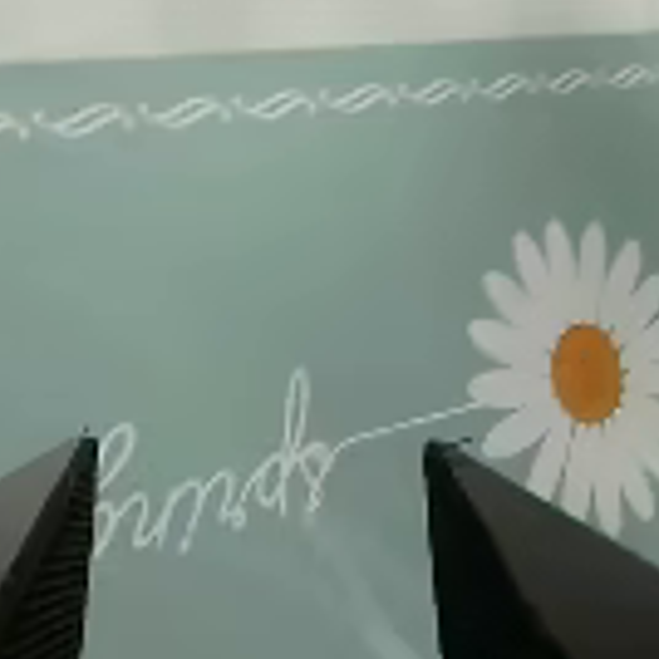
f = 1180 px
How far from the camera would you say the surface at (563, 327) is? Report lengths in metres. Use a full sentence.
The photo places the surface at (563, 327) at a depth of 0.461 meters.
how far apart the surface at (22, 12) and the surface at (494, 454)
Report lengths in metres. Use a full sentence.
In the real scene, the surface at (22, 12) and the surface at (494, 454) are separated by 0.224 meters, point to point.
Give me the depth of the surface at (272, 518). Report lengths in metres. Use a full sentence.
The distance from the camera to the surface at (272, 518) is 0.379 meters.
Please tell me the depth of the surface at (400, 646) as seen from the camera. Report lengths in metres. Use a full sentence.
The distance from the camera to the surface at (400, 646) is 0.401 meters.
